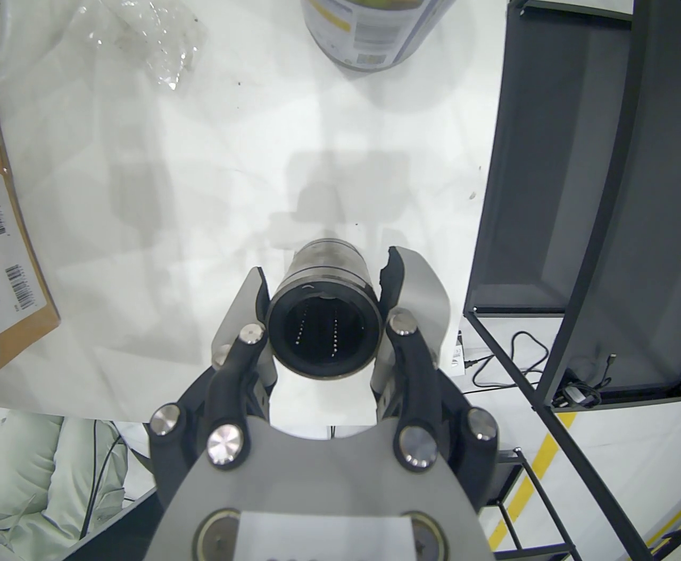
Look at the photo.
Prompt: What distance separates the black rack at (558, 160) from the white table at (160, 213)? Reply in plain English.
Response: Just about 90.2 cm.

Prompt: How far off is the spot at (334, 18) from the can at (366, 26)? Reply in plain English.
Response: approx 1.2 cm

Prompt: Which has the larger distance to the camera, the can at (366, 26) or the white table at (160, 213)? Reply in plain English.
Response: The white table, by depth.

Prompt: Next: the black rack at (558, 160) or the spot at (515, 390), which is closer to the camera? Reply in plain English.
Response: The black rack at (558, 160) is in front.

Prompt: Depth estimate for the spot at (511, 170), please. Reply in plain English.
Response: The spot at (511, 170) sits about 65.7 cm away.

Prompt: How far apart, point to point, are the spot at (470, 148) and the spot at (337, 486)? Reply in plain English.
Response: It's about 15.8 cm.

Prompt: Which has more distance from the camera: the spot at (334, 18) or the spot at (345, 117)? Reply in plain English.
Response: The more distant is the spot at (345, 117).

